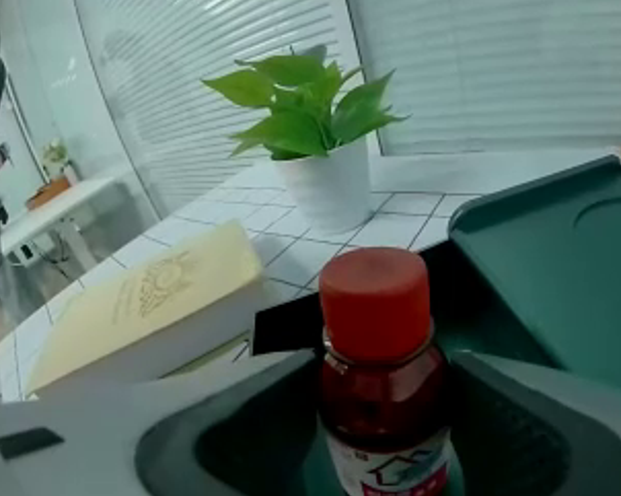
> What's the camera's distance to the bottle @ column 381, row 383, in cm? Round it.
10 cm
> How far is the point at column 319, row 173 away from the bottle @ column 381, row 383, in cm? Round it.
23 cm
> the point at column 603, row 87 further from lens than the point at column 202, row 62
no
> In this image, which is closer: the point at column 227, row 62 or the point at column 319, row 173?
the point at column 319, row 173
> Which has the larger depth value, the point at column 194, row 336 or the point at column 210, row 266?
the point at column 210, row 266
